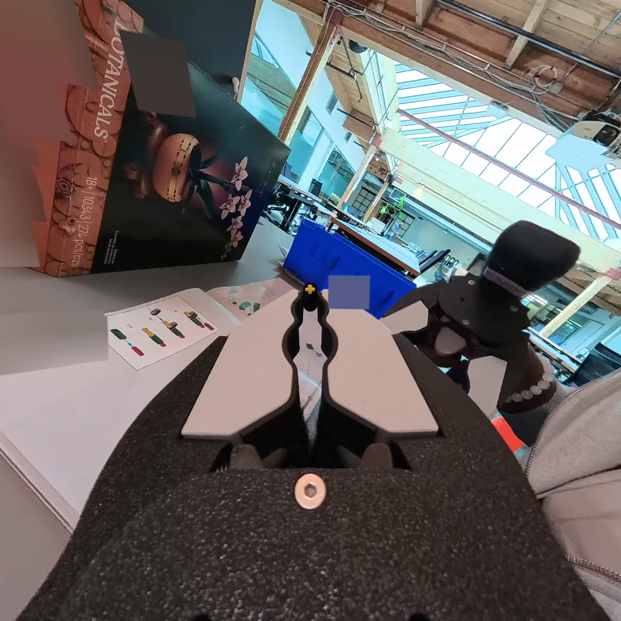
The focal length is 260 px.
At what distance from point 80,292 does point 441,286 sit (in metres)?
0.317

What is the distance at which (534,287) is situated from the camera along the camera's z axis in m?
0.189

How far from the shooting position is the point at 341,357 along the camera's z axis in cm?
8.6

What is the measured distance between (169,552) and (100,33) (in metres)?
0.249

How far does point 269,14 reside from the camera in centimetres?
396.9

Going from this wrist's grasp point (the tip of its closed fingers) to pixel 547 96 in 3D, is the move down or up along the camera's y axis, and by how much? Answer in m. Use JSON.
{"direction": "up", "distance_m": 2.485}

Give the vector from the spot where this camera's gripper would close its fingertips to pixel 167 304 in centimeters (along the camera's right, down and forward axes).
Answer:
(-13.8, 0.3, 10.7)

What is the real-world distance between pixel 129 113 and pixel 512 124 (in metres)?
6.247

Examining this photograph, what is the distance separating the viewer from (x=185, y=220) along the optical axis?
28.9 cm

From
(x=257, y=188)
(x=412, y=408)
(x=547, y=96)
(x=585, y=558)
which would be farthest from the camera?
(x=547, y=96)

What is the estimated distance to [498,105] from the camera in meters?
3.290

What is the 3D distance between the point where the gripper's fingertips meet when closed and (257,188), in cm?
28.4

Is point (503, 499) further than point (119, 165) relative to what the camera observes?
No

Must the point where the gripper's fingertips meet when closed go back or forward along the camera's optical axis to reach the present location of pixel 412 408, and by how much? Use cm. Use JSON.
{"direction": "back", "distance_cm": 7.5}

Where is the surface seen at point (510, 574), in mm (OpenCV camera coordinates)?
(31, 40, 40)

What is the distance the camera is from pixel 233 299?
321mm

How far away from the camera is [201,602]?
0.124 feet

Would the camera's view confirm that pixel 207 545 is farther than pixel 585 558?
No

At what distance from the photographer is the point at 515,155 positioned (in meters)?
4.907

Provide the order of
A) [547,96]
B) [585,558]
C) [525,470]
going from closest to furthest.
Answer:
[585,558] → [525,470] → [547,96]

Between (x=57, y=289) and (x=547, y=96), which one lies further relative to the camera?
(x=547, y=96)

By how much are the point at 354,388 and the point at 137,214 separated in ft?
0.851

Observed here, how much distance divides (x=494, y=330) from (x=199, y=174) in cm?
31.8

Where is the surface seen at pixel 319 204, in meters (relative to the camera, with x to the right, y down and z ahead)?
(0.154, -1.827, 4.508)

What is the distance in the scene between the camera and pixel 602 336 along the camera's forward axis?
15.911ft

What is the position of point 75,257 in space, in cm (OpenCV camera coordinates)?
(-19.3, -4.3, 21.3)

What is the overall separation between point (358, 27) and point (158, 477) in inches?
206.85
